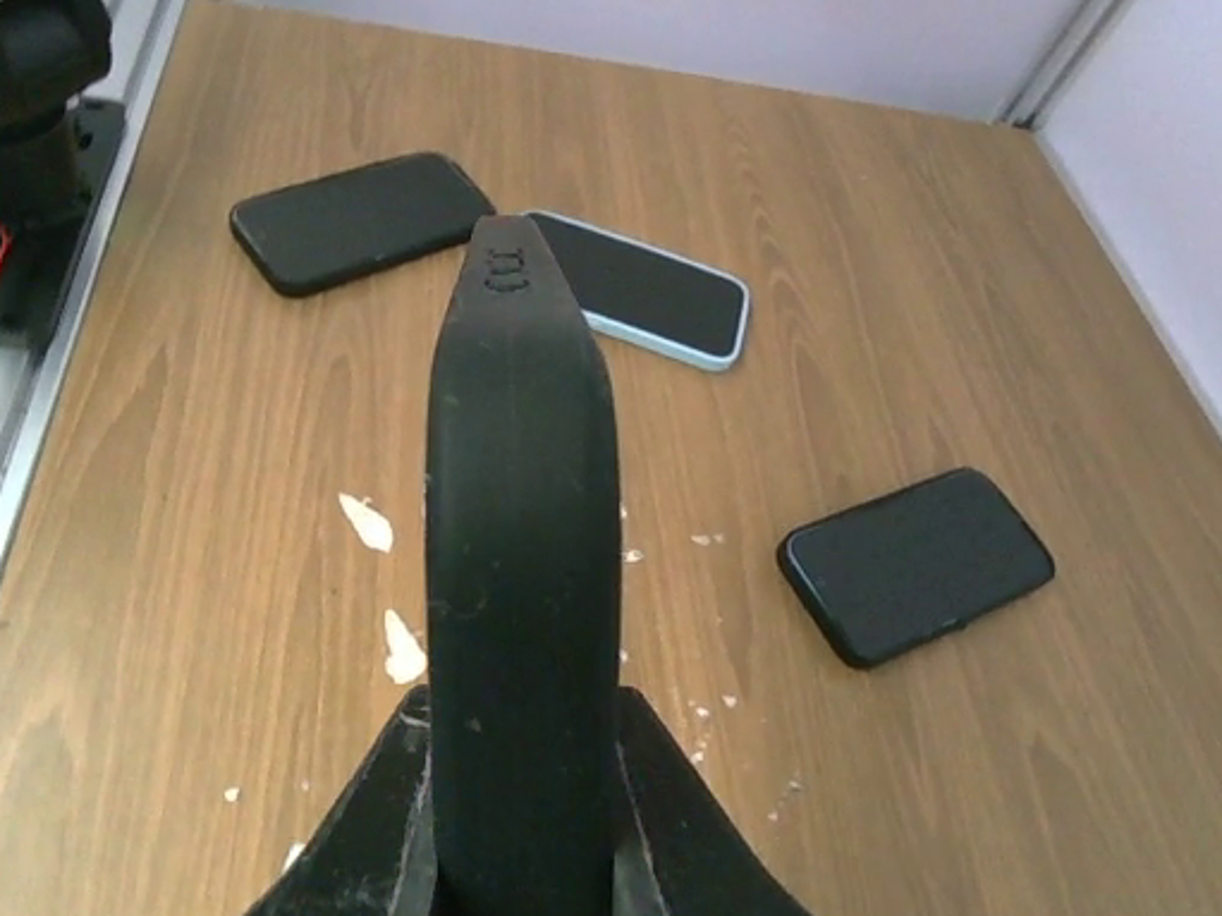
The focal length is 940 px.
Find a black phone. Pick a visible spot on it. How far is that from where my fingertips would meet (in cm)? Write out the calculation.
Where the fingertips would meet: at (527, 741), depth ~ 9.6 cm
Black phone: at (893, 572), depth ~ 47.2 cm
Forward = object depth - fingertip depth = 47.2 - 9.6 = 37.6 cm
Right of the fingertips ~ 18.7 cm
Down from the fingertips ~ 4.4 cm
Distance = sqrt(forward**2 + right**2 + down**2) = sqrt(37.6**2 + 18.7**2 + 4.4**2) = 42.2 cm
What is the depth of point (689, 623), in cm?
44.5
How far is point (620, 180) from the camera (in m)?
0.65
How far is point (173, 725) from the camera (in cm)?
37.0
